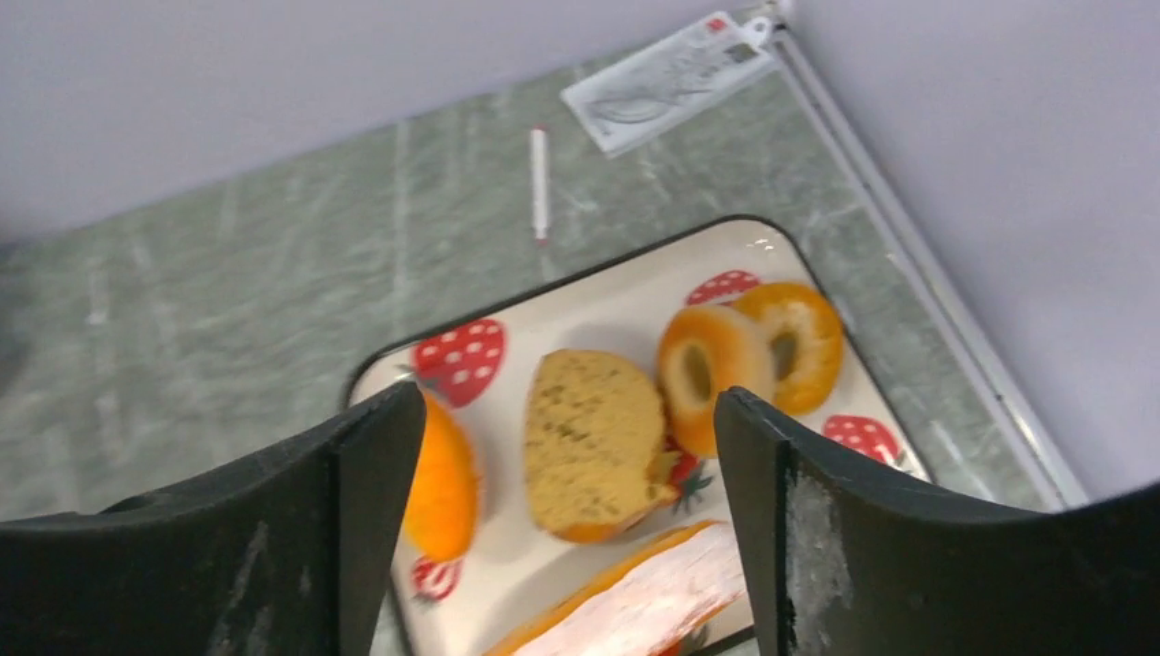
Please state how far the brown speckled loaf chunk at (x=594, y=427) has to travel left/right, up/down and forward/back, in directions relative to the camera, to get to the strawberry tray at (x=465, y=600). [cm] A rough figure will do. 8 cm to the left, then 11 cm down, then 1 cm forward
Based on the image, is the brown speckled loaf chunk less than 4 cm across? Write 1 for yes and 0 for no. 0
